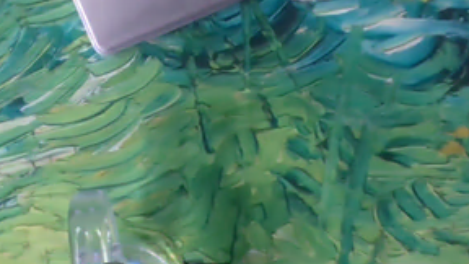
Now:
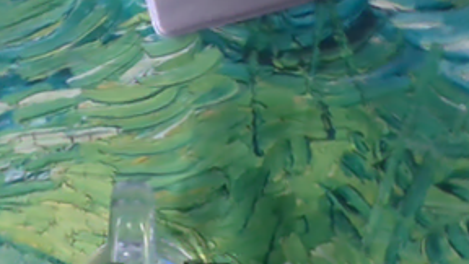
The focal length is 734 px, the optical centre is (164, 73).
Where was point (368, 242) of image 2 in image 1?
[324, 217]
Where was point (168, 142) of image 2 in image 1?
[124, 153]
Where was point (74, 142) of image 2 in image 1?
[35, 166]
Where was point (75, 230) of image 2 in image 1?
[49, 249]
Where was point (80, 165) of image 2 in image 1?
[45, 187]
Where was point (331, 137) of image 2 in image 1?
[274, 126]
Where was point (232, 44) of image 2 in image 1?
[169, 53]
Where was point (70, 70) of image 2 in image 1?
[23, 99]
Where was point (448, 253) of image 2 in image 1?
[399, 216]
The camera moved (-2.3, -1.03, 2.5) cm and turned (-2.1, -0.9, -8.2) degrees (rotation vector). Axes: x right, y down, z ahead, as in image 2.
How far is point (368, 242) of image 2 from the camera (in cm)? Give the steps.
Match in image 1: (324, 217)
Lens distortion: small
Corrected for the turn = (324, 217) rotated by (2.1, 0.9, 8.2) degrees = (315, 212)
Shift in x = 315 − 368 = -53 px
Pixels from centre = 315 − 164 = 151 px
Depth = (focal length × move right − pixels from centre × move ahead) / shift = (734 × (-2.3) − 151 × 2.5) / (-53) = (-1688.2 − 377.5) / (-53) = -2065.7 / (-53) = 39.0 cm
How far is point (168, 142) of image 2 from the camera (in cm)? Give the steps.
Match in image 1: (124, 153)
Lens distortion: small
Corrected for the turn = (124, 153) rotated by (2.1, 0.9, 8.2) degrees = (127, 120)
Shift in x = 127 − 168 = -41 px
Pixels from centre = 127 − 164 = -37 px
Depth = (focal length × move right − pixels from centre × move ahead) / shift = (734 × (-2.3) − (-37) × 2.5) / (-41) = (-1688.2 − (-92.5)) / (-41) = -1595.7 / (-41) = 38.9 cm
